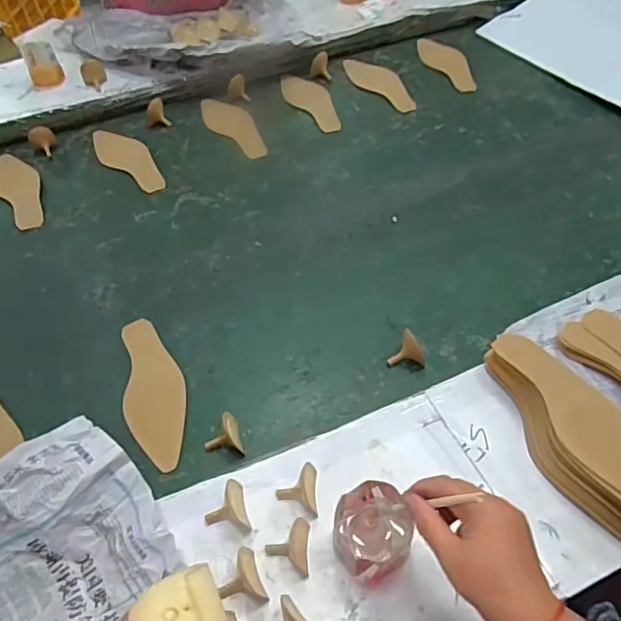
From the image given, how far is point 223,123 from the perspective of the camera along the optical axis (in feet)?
3.677

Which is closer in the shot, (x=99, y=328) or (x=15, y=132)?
(x=99, y=328)

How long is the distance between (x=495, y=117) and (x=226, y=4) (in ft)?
2.342

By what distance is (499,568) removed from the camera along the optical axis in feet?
1.191

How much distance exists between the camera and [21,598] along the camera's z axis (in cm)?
51.8

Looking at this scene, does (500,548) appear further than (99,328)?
No

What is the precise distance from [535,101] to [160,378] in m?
0.940

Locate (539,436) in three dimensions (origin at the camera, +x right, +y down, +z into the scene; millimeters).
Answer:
(248, 136, 584)

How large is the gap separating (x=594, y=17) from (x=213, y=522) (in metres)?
1.595

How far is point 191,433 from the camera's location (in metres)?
0.680

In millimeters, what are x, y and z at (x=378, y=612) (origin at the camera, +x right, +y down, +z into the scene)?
(64, 283, 505)

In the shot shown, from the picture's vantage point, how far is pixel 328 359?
0.739 m

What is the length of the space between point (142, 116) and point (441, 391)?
86.2 centimetres

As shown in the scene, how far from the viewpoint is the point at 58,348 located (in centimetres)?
77.0

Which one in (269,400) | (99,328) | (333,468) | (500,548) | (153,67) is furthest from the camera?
(153,67)

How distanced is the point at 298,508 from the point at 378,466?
9.8cm

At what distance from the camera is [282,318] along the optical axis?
0.791m

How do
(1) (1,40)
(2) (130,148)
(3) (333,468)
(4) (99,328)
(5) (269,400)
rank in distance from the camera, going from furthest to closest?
(1) (1,40)
(2) (130,148)
(4) (99,328)
(5) (269,400)
(3) (333,468)

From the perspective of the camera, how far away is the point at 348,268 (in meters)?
0.836

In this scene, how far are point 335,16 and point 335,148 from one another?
448 mm

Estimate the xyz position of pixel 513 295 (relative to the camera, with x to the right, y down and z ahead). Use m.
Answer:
(0.302, -0.022, 0.802)

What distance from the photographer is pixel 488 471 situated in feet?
1.914

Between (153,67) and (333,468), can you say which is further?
(153,67)
